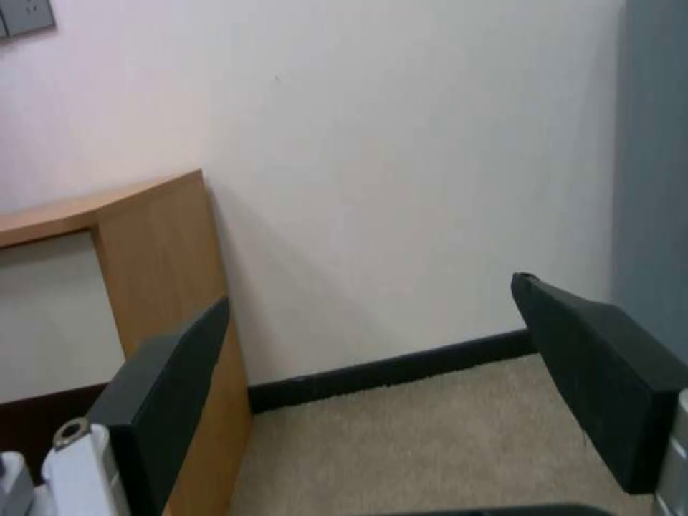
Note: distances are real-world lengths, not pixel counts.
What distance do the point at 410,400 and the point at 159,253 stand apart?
1.803ft

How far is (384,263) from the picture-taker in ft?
2.46

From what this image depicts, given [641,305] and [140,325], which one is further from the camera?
[641,305]

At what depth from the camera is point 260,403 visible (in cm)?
81.9

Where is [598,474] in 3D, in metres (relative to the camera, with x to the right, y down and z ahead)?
(0.411, 0.261, 0.560)

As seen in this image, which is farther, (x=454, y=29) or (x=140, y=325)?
(x=454, y=29)

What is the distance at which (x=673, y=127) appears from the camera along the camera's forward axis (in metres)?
0.55

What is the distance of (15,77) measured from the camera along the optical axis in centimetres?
65.6

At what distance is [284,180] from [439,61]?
0.35 metres

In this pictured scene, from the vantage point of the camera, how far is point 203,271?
2.089ft

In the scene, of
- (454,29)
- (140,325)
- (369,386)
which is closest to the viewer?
(140,325)

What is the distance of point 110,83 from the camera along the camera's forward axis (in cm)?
65.9

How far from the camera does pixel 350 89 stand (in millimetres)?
669

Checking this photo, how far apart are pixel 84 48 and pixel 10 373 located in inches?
18.33

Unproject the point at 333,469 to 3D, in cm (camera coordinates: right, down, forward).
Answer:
(-2.4, 29.9, 66.0)

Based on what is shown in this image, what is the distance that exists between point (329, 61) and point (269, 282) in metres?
0.36

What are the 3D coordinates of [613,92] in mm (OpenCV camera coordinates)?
(522, -247, 671)

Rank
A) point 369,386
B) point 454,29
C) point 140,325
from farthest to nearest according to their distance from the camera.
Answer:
point 369,386, point 454,29, point 140,325

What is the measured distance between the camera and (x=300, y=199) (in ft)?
2.35

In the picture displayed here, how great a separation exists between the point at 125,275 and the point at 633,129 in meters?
0.84

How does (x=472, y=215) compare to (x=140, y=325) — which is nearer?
(x=140, y=325)

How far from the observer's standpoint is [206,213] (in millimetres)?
676

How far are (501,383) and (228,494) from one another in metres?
0.58
